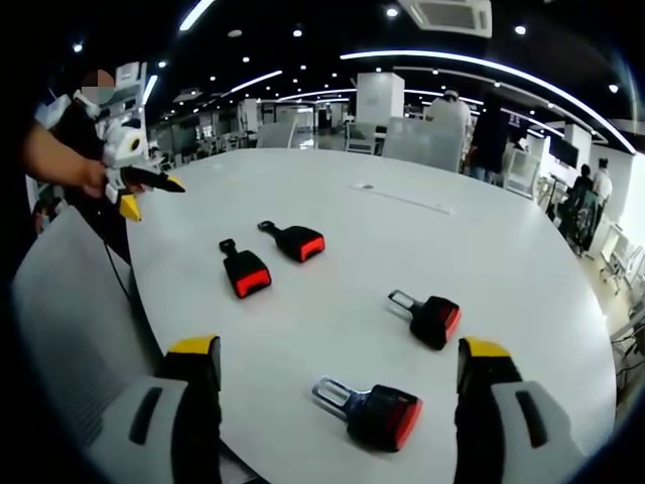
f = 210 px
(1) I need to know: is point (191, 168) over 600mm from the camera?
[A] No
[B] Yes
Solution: B
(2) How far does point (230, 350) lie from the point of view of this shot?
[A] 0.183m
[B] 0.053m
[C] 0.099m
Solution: A
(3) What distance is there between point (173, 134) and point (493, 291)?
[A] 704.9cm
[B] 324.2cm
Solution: A
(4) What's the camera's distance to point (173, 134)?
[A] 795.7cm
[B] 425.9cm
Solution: B
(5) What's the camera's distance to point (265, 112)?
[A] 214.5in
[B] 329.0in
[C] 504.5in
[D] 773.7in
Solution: A
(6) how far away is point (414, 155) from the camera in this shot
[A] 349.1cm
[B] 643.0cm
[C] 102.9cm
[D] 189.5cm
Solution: C
